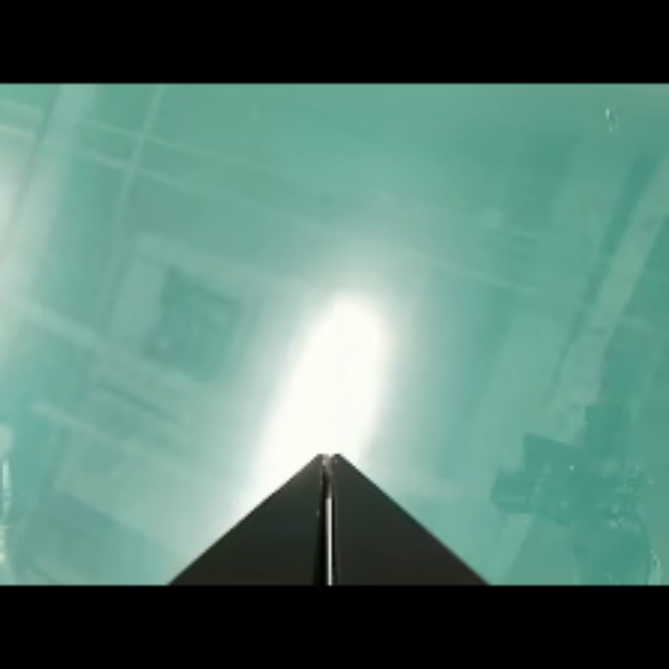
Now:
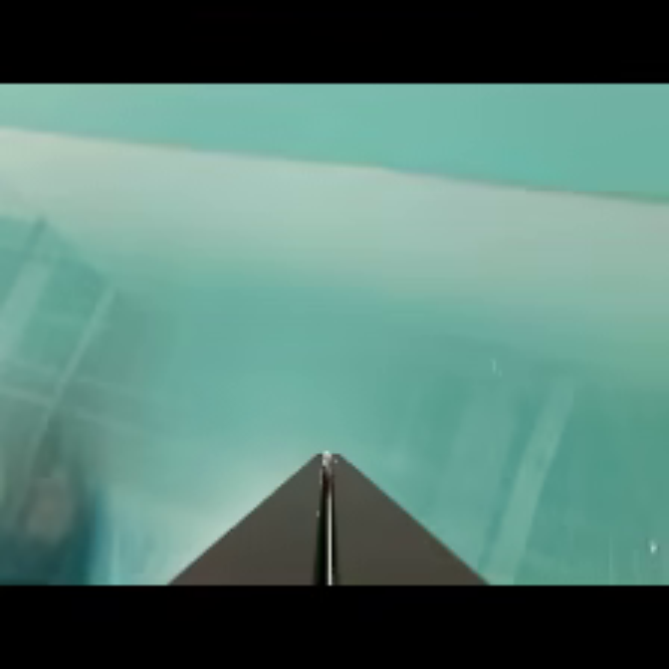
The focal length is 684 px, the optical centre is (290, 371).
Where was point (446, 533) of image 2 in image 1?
[509, 354]
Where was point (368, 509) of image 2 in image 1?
on the gripper
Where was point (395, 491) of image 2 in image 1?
[447, 300]
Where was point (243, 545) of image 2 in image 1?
on the gripper
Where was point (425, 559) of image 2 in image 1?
on the gripper
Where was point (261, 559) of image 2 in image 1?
on the gripper
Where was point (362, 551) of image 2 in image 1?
on the gripper
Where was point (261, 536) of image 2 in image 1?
on the gripper
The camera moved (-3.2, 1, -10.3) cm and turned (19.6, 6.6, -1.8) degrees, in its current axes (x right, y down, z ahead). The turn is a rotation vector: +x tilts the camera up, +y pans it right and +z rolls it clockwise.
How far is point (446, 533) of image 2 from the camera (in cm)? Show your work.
Same point in image 1: (509, 354)
Lens distortion: small
Corrected for the turn = (509, 354) rotated by (-19.6, -6.6, 1.8) degrees = (430, 599)
Shift in y = 599 - 533 = 66 px
Pixels from centre = 599 - 371 = 228 px
Depth = (focal length * move down - pixels from centre * move ahead) / shift = (684 * 1 - 228 * (-10.3)) / 66 = (684 - (-2348.4)) / 66 = 3032.4 / 66 = 45.9 cm
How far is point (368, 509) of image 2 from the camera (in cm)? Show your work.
Same point in image 1: it moves with the camera, so can't triangulate
Depth by eye ~ 13.5 cm
